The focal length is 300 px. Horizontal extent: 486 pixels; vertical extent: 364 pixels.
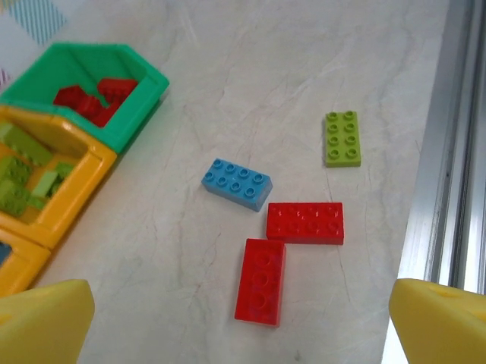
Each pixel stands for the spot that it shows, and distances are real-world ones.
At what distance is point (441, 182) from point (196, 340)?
0.824ft

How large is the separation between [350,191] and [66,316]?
24.8 centimetres

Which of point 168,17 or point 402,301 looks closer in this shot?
point 402,301

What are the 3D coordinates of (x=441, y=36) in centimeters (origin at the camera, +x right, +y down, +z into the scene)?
(23.8, -17.2, 34.6)

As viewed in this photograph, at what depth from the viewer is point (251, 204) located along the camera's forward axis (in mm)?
281

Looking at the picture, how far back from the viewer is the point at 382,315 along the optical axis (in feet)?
0.72

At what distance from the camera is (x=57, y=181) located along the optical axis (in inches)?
12.64

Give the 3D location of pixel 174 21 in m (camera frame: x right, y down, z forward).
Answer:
(-0.113, -0.284, 0.520)

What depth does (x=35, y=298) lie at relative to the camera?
0.08 m

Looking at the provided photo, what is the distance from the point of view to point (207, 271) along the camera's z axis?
0.27m

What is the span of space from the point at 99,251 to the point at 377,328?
0.878 feet

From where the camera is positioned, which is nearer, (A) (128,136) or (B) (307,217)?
(B) (307,217)

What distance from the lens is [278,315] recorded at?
225 mm

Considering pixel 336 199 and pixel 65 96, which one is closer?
pixel 336 199

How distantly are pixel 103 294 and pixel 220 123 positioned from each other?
22.3 cm

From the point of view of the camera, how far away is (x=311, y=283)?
0.797 ft

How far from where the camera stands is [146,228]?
0.31 metres
